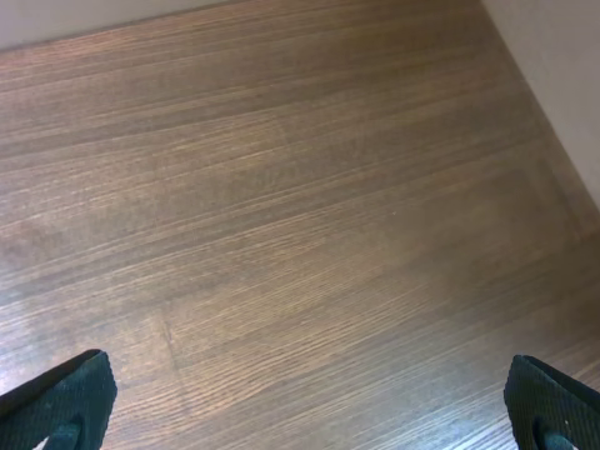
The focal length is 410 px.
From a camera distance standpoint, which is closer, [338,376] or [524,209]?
[338,376]

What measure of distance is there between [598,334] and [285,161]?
38.3 cm

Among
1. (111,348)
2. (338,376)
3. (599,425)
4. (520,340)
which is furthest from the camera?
(520,340)

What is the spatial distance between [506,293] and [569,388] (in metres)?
0.388

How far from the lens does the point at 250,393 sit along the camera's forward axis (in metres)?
0.354

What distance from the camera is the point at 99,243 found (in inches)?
14.33

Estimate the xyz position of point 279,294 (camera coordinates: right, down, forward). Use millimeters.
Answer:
(-19, 65, 380)

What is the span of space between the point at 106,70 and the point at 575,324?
0.554 meters

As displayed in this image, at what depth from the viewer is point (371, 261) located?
403 millimetres

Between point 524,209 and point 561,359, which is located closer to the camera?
point 561,359

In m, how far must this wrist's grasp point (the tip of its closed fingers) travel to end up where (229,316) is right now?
0.284

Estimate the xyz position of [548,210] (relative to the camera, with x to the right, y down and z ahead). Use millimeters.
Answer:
(284, -17, 454)

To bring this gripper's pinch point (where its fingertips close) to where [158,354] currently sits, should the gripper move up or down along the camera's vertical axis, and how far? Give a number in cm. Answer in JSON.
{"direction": "down", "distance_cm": 7.6}

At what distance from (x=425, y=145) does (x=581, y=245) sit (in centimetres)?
21.3

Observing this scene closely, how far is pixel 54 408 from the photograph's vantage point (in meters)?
0.075

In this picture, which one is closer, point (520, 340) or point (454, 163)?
point (520, 340)

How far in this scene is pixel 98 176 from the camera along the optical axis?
37.8 centimetres

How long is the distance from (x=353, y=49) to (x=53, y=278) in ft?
1.265

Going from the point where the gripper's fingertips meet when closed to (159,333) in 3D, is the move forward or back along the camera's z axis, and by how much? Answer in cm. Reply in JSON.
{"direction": "forward", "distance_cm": 25.9}

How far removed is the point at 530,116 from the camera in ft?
1.585

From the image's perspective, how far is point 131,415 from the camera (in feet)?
1.099

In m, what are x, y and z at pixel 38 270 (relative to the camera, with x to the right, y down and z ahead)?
(-0.224, 0.039, 0.350)

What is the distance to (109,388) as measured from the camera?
96 millimetres

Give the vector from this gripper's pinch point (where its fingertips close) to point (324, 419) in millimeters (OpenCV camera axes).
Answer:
(20, 138, 264)

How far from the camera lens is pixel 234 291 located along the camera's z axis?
1.224 feet

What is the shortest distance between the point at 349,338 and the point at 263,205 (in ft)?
0.495

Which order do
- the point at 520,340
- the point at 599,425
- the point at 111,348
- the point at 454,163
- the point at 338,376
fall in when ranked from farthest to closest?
the point at 454,163, the point at 520,340, the point at 338,376, the point at 111,348, the point at 599,425
